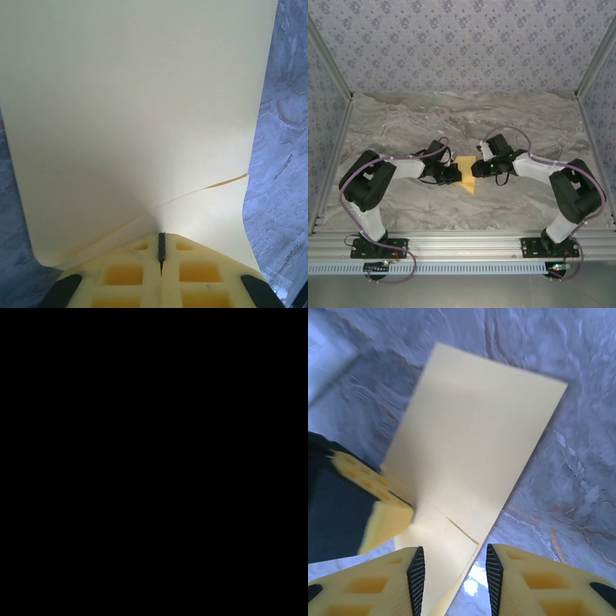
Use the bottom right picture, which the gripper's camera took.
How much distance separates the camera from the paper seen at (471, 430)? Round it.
0.16 m
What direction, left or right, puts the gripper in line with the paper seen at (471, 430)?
Right
